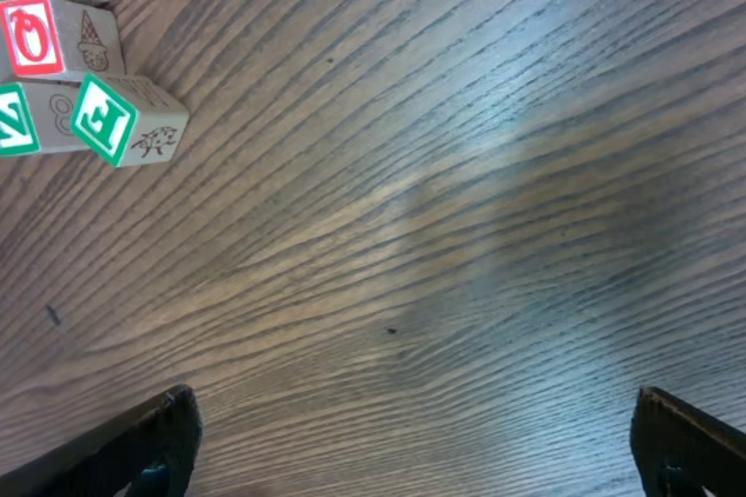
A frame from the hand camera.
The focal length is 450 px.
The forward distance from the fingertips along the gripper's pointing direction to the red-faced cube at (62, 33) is 5.2 inches.
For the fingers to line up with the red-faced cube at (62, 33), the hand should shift 5.8 inches to the left.
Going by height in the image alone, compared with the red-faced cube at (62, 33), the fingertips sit lower.
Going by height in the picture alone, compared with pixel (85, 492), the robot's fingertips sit higher.
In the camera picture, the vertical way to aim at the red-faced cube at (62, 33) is up.
